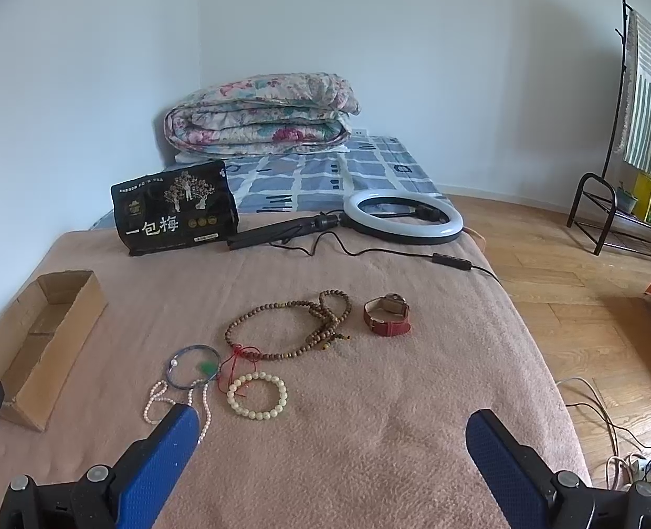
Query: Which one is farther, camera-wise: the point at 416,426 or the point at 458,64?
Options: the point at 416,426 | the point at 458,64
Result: the point at 458,64
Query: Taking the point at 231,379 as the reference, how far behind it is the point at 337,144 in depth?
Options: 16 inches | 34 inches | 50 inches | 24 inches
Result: 34 inches
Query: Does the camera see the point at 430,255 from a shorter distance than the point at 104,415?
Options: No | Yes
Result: No
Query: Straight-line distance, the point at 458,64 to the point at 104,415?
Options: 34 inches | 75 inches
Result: 75 inches
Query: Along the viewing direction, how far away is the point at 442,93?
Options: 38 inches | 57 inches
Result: 57 inches
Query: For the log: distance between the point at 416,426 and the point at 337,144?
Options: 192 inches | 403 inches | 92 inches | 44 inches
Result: 44 inches
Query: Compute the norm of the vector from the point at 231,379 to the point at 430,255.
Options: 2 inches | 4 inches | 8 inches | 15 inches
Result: 15 inches
